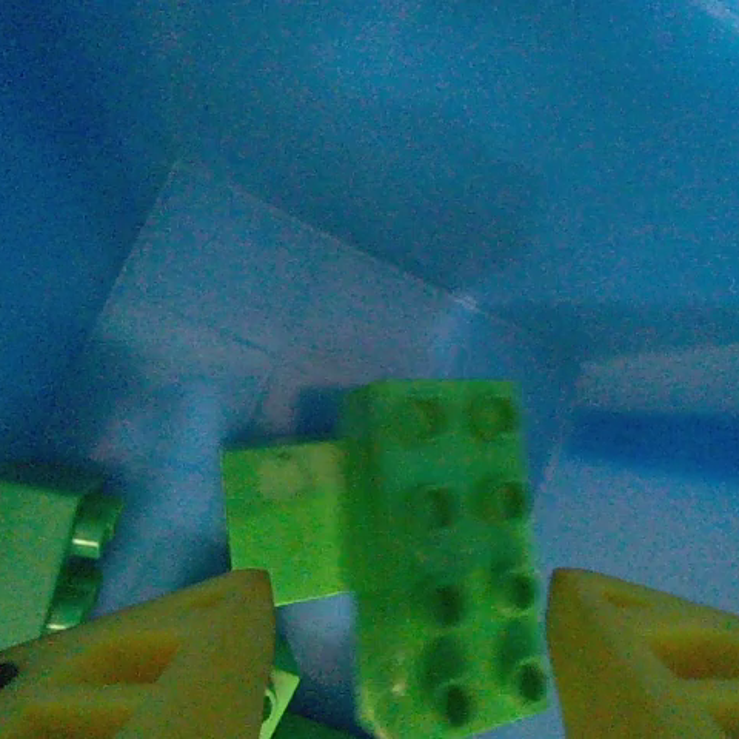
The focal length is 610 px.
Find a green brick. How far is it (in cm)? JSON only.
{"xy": [438, 535], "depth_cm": 10.6}
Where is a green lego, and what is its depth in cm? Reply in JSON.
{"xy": [17, 578], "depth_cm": 10.5}
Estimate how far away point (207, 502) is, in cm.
14.3
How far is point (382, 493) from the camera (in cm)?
10.5
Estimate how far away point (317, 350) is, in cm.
15.3
